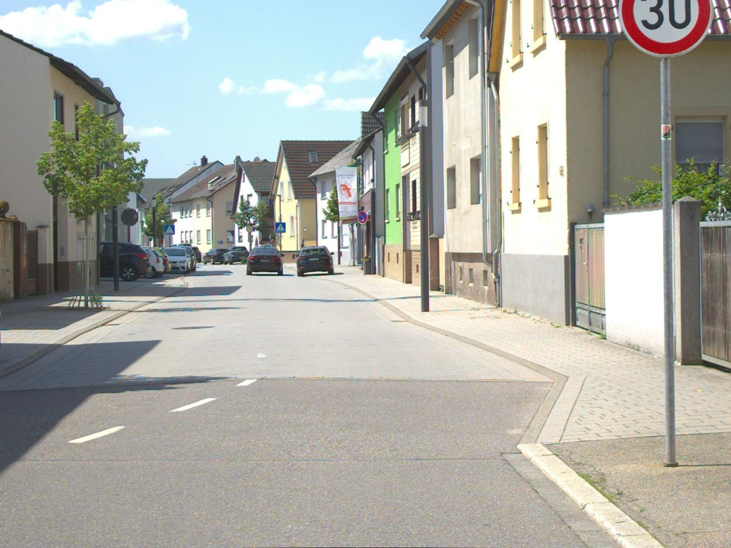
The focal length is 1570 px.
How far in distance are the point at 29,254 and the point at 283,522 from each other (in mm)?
36001

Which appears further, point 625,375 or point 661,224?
point 661,224

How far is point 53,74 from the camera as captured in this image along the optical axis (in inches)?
1899

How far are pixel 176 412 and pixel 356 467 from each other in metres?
3.40

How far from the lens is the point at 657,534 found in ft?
26.7

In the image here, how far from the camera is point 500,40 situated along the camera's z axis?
33.9 m

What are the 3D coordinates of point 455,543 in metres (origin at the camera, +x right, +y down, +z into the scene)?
(0.46, 1.37, 7.99)

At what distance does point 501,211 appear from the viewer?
3387 cm

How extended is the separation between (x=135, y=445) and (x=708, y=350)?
8.15 m

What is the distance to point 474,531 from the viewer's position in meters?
8.33

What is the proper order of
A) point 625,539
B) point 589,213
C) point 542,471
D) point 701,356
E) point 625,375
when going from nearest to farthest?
point 625,539
point 542,471
point 625,375
point 701,356
point 589,213

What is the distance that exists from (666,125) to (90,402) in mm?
14247

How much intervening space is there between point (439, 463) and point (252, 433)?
2.04m

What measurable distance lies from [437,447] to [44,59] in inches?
1523

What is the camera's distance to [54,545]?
307 inches

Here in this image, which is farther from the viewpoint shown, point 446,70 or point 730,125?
point 446,70

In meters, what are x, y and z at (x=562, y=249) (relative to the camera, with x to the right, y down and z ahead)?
(3.48, -0.43, 27.69)

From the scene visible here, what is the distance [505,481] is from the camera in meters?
9.97

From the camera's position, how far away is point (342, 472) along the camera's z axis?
1053cm

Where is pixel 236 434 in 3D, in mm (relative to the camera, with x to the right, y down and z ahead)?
(-1020, 1262, 12423)

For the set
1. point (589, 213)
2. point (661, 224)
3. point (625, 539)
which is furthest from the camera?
point (589, 213)

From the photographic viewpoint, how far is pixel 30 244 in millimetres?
43495

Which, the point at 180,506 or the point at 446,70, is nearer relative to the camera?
the point at 180,506
